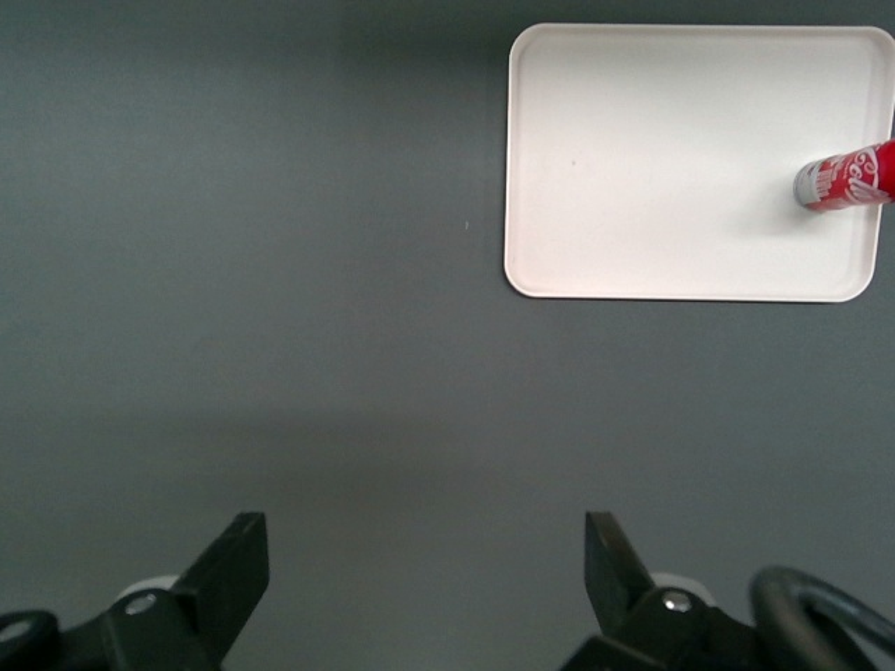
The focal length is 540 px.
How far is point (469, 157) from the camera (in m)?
0.549
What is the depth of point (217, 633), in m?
0.114
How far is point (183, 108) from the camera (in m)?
0.545
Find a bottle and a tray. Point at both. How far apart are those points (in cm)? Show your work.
Bottle: at (846, 179), depth ≈ 47.8 cm
Tray: at (659, 154), depth ≈ 54.6 cm
Difference in the image plane ≈ 15.0 cm
Depth difference = 54.6 - 47.8 = 6.8 cm
Total distance = √(difference in the image plane² + depth difference²) = √(15.0² + 6.8²) = 16.5 cm
